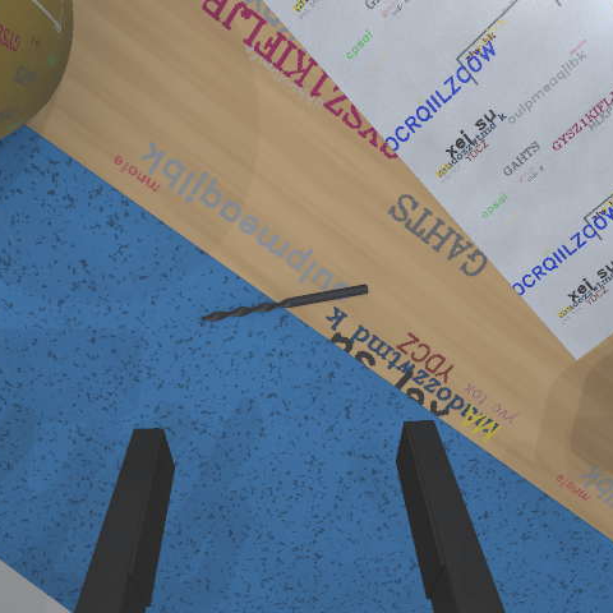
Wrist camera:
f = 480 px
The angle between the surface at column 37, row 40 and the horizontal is 80 degrees.
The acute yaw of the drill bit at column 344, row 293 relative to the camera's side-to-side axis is 10 degrees.
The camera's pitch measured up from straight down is 17 degrees.
